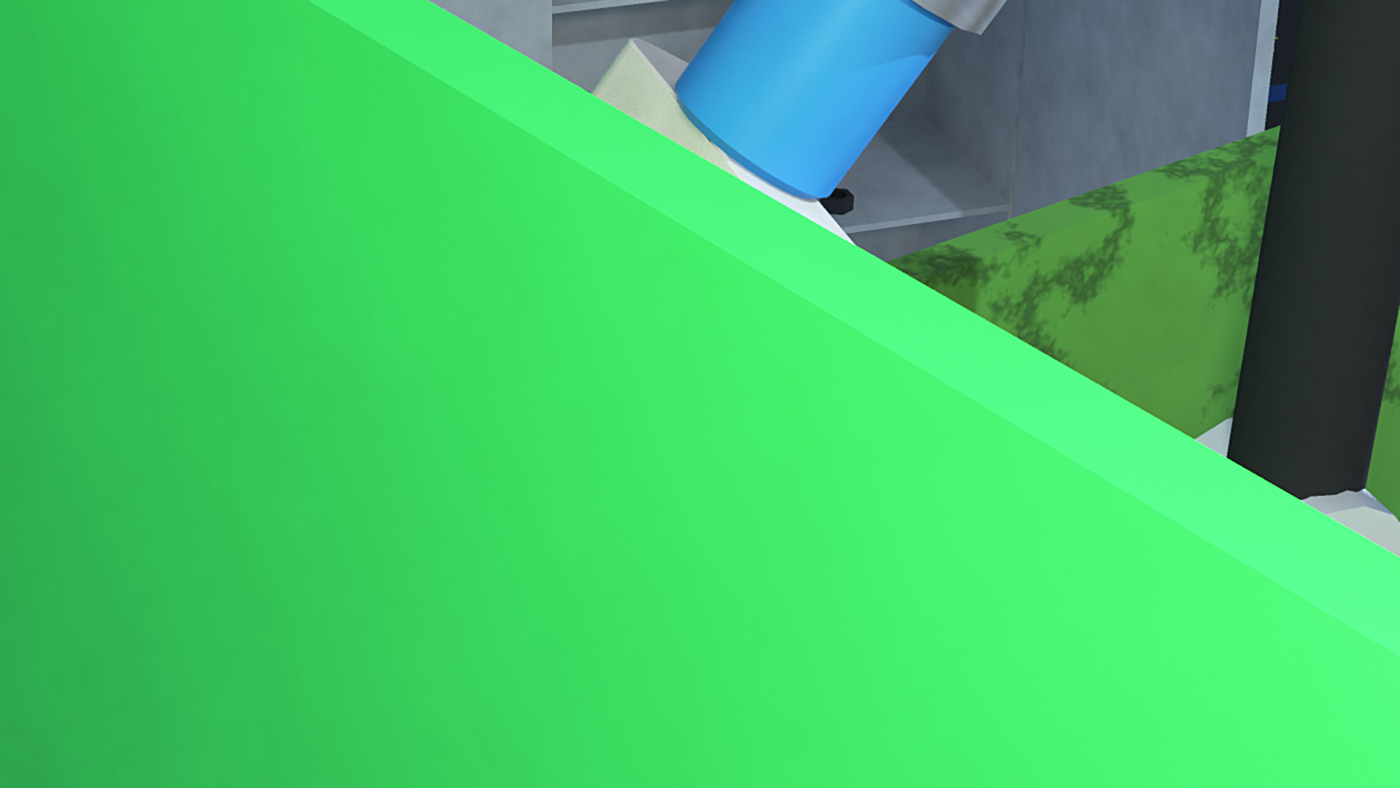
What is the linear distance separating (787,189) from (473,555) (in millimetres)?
238

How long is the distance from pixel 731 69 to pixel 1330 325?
0.397 metres

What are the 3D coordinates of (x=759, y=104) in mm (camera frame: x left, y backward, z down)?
(-16, -869, -78)

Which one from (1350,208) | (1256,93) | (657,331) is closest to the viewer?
(657,331)

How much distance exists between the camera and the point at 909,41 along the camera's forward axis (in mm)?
867

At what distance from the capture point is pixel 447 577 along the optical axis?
0.684 meters

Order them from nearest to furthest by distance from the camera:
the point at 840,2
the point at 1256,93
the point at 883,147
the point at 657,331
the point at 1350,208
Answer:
the point at 657,331, the point at 840,2, the point at 1350,208, the point at 1256,93, the point at 883,147

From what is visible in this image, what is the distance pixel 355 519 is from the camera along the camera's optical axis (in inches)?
28.00

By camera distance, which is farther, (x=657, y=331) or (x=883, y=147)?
(x=883, y=147)

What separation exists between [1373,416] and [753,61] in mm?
442

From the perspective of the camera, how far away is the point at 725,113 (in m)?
0.872

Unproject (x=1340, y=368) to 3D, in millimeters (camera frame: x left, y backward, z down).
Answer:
(-239, -1203, -10)

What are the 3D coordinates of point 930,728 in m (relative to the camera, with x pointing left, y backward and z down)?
(-0.040, -0.556, 0.058)

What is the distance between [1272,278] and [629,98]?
0.374 meters

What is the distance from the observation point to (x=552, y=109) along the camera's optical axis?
615 millimetres

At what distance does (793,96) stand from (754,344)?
1.019ft

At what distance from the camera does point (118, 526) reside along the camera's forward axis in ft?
2.695

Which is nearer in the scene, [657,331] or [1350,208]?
[657,331]

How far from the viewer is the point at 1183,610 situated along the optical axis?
492mm

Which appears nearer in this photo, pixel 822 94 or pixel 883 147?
pixel 822 94

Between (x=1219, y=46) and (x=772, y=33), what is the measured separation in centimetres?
158.4

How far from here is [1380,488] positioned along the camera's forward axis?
1531 mm

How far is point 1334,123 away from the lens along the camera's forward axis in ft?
3.801
